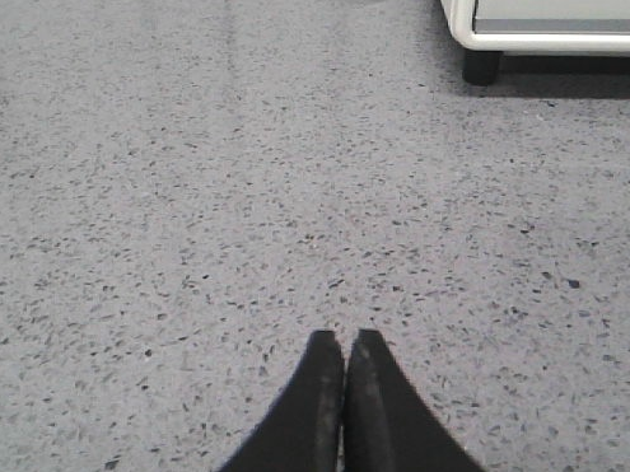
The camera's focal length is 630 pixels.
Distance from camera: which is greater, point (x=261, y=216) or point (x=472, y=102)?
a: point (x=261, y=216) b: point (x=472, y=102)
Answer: b
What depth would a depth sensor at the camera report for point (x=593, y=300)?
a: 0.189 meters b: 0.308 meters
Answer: a
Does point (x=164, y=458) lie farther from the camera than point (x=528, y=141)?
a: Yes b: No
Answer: b
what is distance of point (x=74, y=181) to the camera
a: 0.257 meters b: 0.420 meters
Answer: a
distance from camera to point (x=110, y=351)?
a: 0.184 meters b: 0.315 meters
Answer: a
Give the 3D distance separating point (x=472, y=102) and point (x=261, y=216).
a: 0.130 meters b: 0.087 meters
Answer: a
